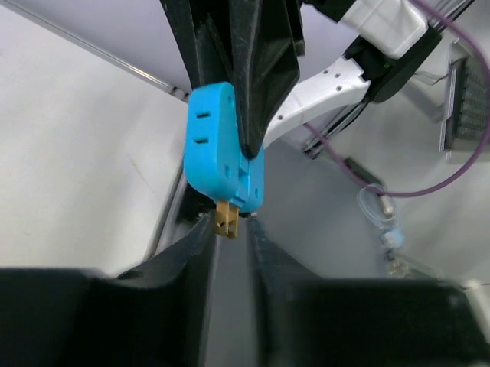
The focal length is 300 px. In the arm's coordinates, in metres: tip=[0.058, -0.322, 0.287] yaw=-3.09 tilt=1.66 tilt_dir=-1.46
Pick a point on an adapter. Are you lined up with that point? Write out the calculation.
Adapter: at (223, 149)
Where the gripper would land, going straight down: (232, 220)
Gap right in the image ~ -0.020 m
Gap up in the image ~ 0.012 m
Image right, in the arm's axes = (cos(yaw), sin(yaw)) = (cos(-3.09), sin(-3.09)) = (-0.999, -0.052)
Image up, in the arm's axes = (-sin(yaw), cos(yaw)) = (0.052, -0.999)
Move = gap right * image right + gap up * image up = -0.020 * (-0.999, -0.052) + 0.012 * (0.052, -0.999) = (0.021, -0.011) m
Goal = tip + move = (0.058, -0.322) + (0.021, -0.011) = (0.079, -0.333) m
Distance to move = sqrt(0.021**2 + (-0.011)**2) = 0.024 m
Lined up (within 0.02 m)? 0.024 >= 0.02, so no
